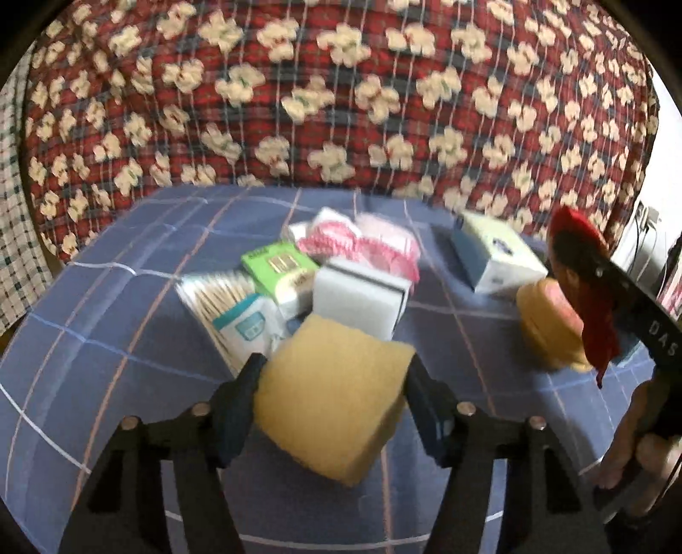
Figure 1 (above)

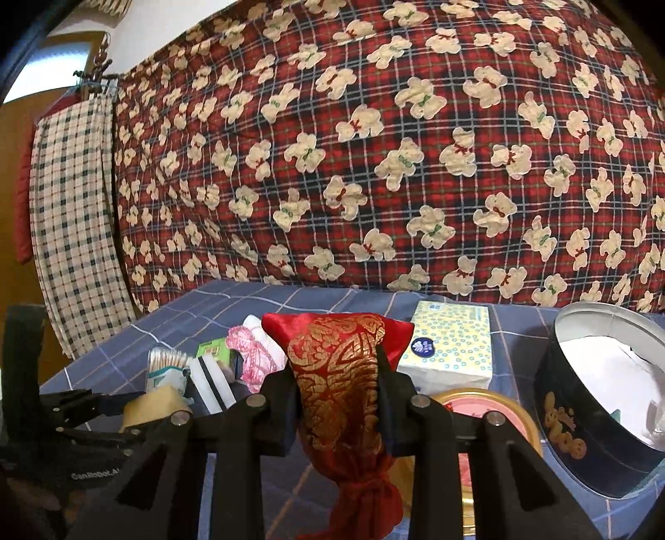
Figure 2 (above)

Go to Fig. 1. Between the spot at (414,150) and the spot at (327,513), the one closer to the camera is the spot at (327,513).
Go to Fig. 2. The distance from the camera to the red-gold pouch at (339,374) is 0.091 meters.
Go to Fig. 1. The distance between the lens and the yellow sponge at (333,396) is 0.097 meters.
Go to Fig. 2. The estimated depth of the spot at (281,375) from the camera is 0.094 meters.
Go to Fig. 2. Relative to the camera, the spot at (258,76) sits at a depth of 0.366 meters.
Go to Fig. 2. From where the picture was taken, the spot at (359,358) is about 0.096 meters away.
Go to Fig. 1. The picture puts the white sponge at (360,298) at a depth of 0.153 meters.
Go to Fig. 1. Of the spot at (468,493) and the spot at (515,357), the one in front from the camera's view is the spot at (468,493).
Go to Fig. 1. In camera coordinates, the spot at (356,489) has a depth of 0.109 meters.
